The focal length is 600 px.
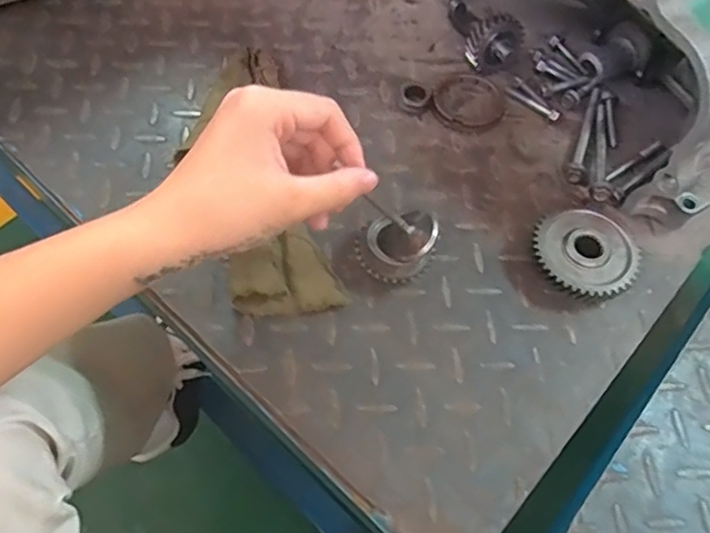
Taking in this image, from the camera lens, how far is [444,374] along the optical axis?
39.5 centimetres

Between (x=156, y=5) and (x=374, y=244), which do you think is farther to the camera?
(x=156, y=5)

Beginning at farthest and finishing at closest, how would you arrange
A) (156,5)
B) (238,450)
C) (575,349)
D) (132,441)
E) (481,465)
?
(238,450) > (132,441) > (156,5) > (575,349) > (481,465)

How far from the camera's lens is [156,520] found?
96.5 centimetres

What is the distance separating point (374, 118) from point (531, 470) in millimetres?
296

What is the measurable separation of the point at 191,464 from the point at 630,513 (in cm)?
78.1

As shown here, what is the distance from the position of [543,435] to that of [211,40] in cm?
43.4

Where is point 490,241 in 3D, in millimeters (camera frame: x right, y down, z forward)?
(100, -18, 445)

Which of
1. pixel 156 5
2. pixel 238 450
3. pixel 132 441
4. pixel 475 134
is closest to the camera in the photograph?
pixel 475 134

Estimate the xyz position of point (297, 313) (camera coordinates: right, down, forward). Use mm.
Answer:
(-39, 32, 411)

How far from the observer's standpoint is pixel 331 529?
3.211ft

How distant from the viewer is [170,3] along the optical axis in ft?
1.847

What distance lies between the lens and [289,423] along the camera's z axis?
37.9 cm

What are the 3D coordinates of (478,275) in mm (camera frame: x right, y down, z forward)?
(88, 7, 431)

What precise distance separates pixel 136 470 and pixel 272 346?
0.682 m

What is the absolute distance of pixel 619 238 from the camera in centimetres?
42.4

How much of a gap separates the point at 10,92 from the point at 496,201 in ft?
1.342

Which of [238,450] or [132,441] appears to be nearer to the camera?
[132,441]

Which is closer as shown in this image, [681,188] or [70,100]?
[681,188]

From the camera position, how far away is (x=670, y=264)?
44.8 centimetres

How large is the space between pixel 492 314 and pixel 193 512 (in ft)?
2.514

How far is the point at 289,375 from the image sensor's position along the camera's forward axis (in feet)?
1.284

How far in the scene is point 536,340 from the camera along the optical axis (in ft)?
1.352
